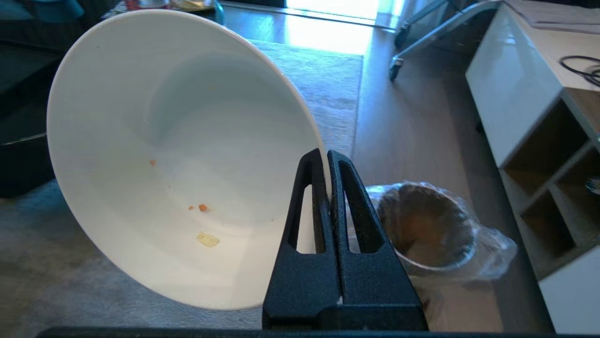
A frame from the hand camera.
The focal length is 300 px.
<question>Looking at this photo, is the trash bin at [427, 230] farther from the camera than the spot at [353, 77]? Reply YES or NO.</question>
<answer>NO.</answer>
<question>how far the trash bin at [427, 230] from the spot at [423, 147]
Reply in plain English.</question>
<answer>Straight-line distance, the trash bin at [427, 230] to the spot at [423, 147]: 24.4in.</answer>
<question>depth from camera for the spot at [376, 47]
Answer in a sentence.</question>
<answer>In this image, the depth of the spot at [376, 47] is roughly 69.6in.</answer>
